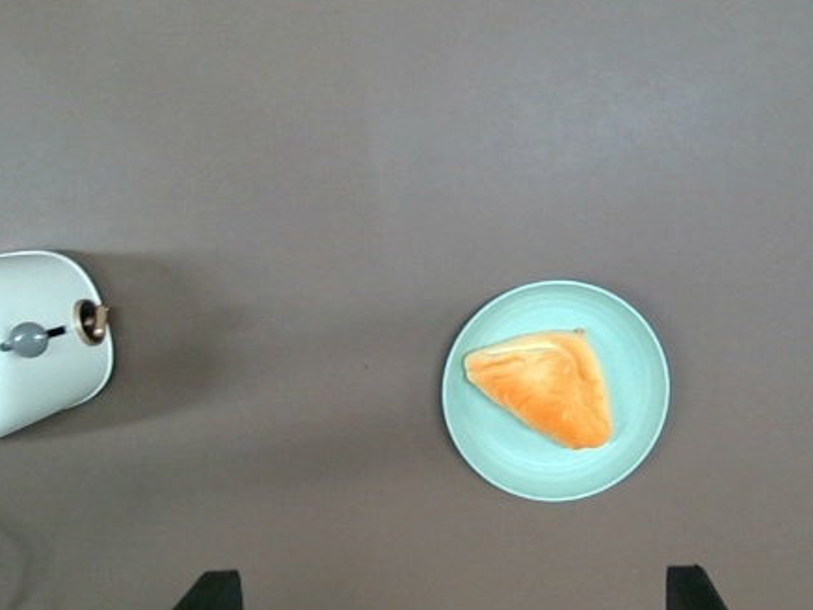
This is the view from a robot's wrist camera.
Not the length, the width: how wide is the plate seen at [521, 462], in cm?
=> It's about 20.0 centimeters across.
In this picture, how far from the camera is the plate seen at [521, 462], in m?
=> Roughly 0.647 meters.
